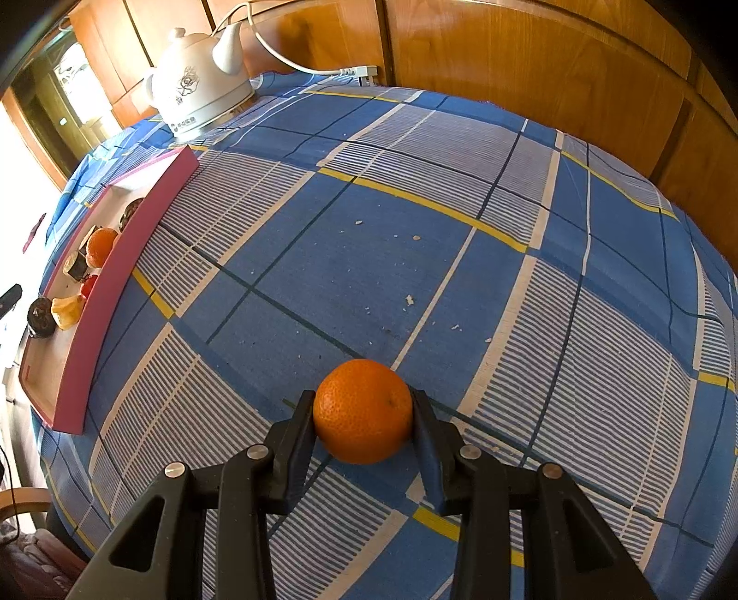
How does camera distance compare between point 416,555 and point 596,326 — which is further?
point 596,326

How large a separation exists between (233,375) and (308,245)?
0.09 metres

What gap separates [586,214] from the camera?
15.8 cm

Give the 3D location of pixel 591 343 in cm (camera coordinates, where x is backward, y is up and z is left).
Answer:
(-12.2, -1.2, -12.9)

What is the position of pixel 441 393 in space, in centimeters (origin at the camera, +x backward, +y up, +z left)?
(-12.4, -3.3, -3.6)

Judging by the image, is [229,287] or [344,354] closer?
[344,354]

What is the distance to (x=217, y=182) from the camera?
0.22 m

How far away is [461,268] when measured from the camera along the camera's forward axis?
0.496 feet

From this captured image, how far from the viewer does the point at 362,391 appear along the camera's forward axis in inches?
3.91

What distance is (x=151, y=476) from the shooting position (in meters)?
0.11

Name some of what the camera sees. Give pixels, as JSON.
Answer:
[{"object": "tray", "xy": [116, 273]}]

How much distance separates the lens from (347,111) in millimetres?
251

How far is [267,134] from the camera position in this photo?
9.61 inches

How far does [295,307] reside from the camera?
15.2 cm

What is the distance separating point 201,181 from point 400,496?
0.30 meters

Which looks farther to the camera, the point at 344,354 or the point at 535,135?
the point at 535,135

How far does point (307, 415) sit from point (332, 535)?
0.197 ft

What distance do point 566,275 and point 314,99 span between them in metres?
0.35
